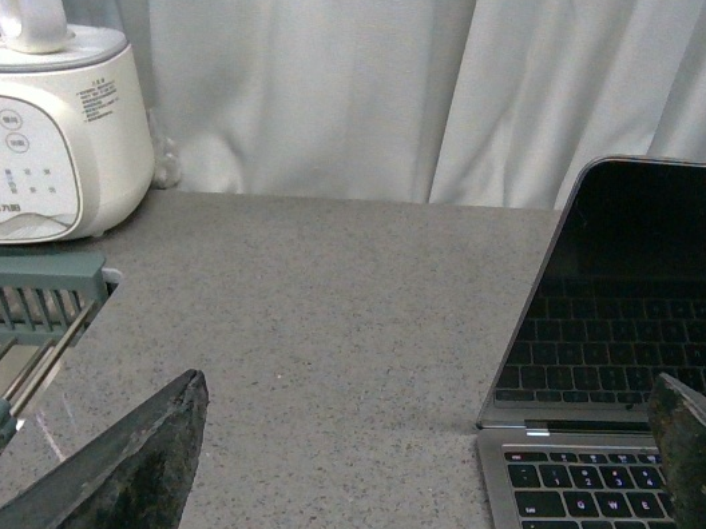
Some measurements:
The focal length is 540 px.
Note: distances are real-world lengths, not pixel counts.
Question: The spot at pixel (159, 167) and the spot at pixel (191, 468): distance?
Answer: 628 millimetres

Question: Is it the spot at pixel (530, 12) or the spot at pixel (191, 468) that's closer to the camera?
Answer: The spot at pixel (191, 468)

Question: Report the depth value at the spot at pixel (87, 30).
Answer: 547 millimetres

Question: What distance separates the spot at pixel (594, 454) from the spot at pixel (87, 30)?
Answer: 590 millimetres

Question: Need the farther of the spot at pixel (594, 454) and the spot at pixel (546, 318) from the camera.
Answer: The spot at pixel (594, 454)

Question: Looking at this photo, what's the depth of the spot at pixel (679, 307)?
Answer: 247 millimetres

